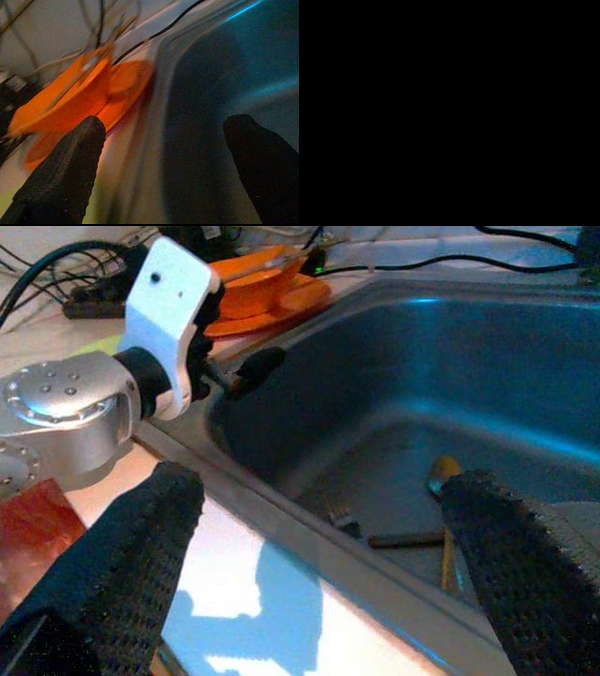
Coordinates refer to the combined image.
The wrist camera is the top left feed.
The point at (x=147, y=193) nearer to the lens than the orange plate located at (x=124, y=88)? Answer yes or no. Yes.
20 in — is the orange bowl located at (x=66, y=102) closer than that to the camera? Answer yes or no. Yes.
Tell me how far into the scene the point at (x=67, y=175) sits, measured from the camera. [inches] 2.5 in.
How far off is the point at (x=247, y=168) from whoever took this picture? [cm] 8.1 cm.
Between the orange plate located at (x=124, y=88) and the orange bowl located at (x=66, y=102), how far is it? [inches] 3.7 in.
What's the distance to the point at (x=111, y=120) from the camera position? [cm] 22.2 cm.
